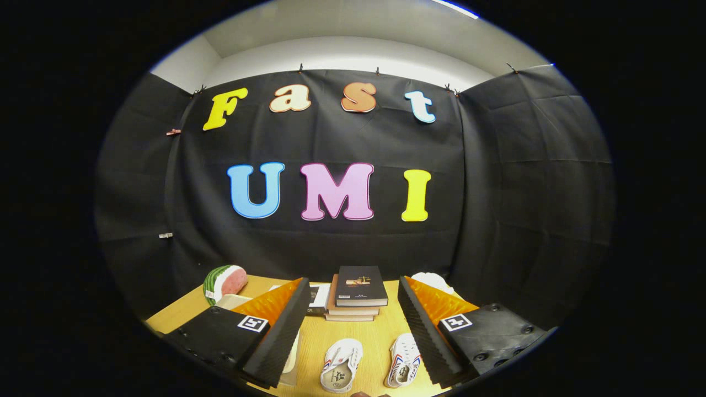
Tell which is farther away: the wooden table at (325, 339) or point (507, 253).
Point (507, 253) is deeper.
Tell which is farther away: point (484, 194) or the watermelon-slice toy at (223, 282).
Point (484, 194) is deeper.
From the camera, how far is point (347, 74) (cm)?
81.6 centimetres.
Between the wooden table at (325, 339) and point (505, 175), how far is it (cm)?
About 117.5 centimetres apart.
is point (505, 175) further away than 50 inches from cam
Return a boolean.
false
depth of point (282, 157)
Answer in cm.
84.0 centimetres, roughly.
